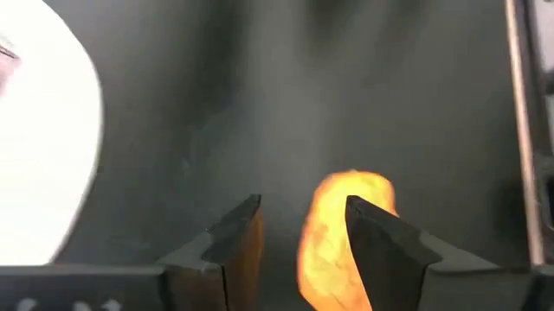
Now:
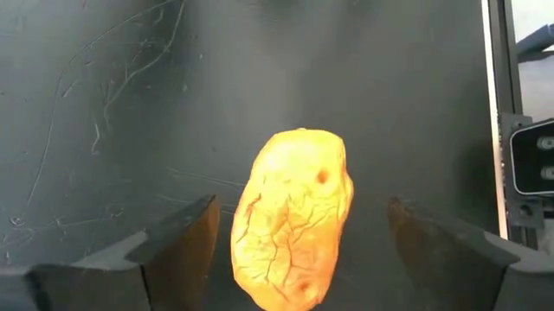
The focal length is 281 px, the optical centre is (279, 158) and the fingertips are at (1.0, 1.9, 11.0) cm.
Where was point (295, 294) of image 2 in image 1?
[352, 307]
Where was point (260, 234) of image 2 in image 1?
[324, 256]
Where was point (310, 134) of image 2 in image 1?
[361, 176]
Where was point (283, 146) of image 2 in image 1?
[340, 187]
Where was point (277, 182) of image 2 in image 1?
[337, 219]
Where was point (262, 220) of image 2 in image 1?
[327, 246]
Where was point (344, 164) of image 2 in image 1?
[394, 205]
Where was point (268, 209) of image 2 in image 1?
[331, 237]
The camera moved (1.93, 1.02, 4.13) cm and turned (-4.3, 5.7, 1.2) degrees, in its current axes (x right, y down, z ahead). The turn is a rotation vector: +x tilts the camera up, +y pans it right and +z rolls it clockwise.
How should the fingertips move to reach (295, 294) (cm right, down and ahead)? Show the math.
Same point in image 1: (352, 307)
Lens distortion: small
With the camera's turn undone = (352, 307) rotated by (4.3, -5.7, -1.2) degrees = (323, 277)
Parallax in x = 323 - 295 = 28 px
Pixels from centre = 323 - 279 = 44 px
Depth = (focal length · move right - pixels from centre · move ahead) / parallax = (281 · 1.93 - 44 · 4.13) / 28 = (542.33 - 181.72) / 28 = 360.61 / 28 = 12.9 cm
Right of the camera = (x - centre x) · depth / focal length = (295 - 279) · 12.9 / 281 = 0.7 cm
Down from the camera = (y - centre y) · depth / focal length = (294 - 158) · 12.9 / 281 = 6.2 cm
Offset = (right, down, depth) - fingertips = (0.7, 6.2, 12.9) - (1.0, 1.9, 11.0) = (-0.3, 4.3, 1.9) cm
If I closed now, would that point be between the fingertips? no
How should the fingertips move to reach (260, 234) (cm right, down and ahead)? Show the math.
Same point in image 1: (324, 256)
Lens distortion: small
With the camera's turn undone = (324, 256) rotated by (4.3, -5.7, -1.2) degrees = (297, 231)
Parallax in x = 297 - 260 = 37 px
Pixels from centre = 297 - 279 = 18 px
Depth = (focal length · move right - pixels from centre · move ahead) / parallax = (281 · 1.93 - 18 · 4.13) / 37 = (542.33 - 74.34) / 37 = 467.99 / 37 = 12.6 cm
Right of the camera = (x - centre x) · depth / focal length = (260 - 279) · 12.6 / 281 = -0.9 cm
Down from the camera = (y - centre y) · depth / focal length = (234 - 158) · 12.6 / 281 = 3.4 cm
Offset = (right, down, depth) - fingertips = (-0.9, 3.4, 12.6) - (1.0, 1.9, 11.0) = (-1.9, 1.5, 1.6) cm
If I closed now, would that point be between the fingertips? no
